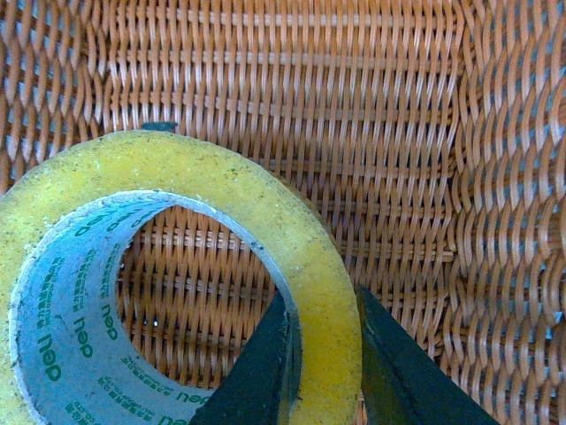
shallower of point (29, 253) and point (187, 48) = point (29, 253)
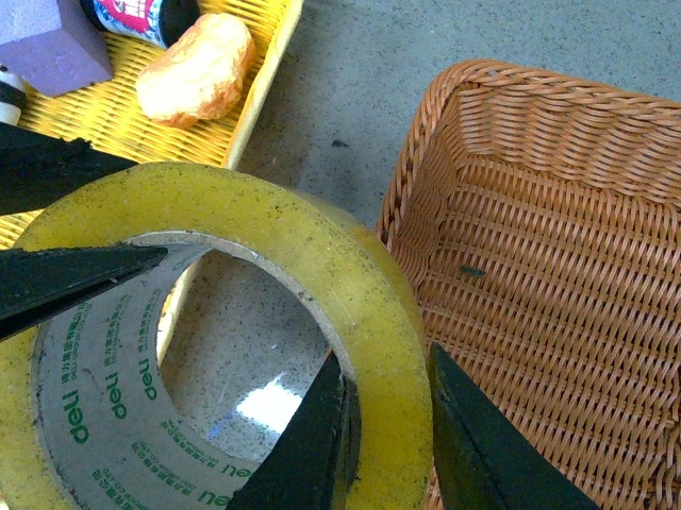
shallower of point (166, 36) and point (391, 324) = point (391, 324)
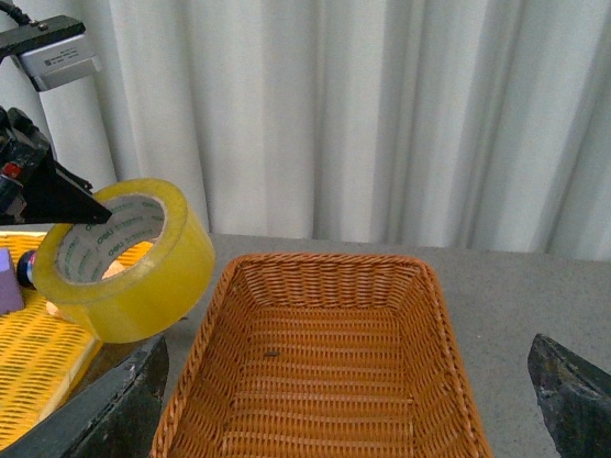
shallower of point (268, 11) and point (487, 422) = point (487, 422)
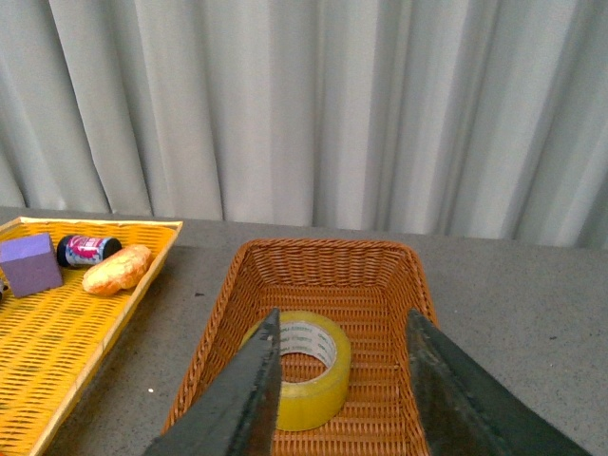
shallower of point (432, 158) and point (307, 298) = point (307, 298)
